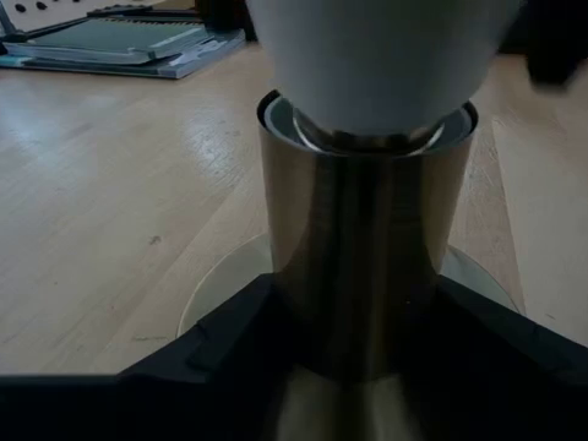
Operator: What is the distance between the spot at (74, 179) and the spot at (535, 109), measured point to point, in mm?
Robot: Looks like 287mm.
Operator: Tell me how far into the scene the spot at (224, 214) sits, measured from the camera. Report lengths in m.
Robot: About 0.182m from the camera.
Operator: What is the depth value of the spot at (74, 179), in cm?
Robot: Close to 21.7cm.
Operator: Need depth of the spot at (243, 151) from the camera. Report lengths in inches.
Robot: 9.1in, roughly.
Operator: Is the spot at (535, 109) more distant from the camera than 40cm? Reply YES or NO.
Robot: NO.
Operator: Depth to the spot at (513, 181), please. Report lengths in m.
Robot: I'd estimate 0.189m.
